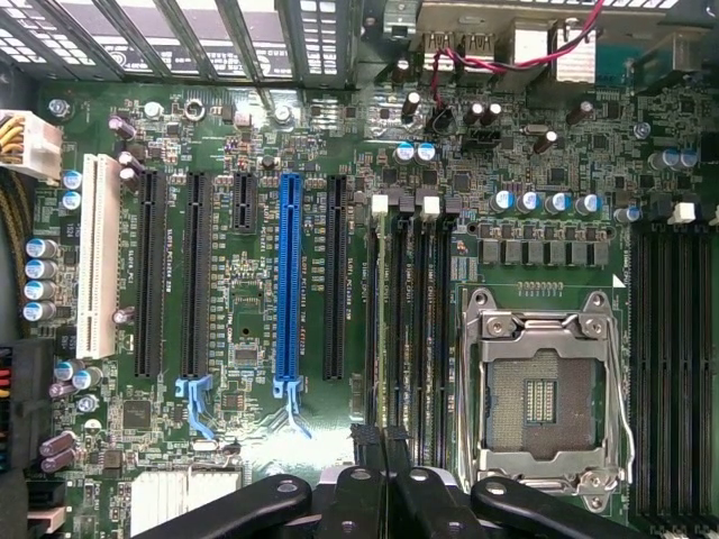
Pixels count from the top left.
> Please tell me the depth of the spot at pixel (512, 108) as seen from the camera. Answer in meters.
around 0.208 metres
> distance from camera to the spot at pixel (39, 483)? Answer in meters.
around 0.190 metres
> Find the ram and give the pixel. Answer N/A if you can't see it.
(376, 326)
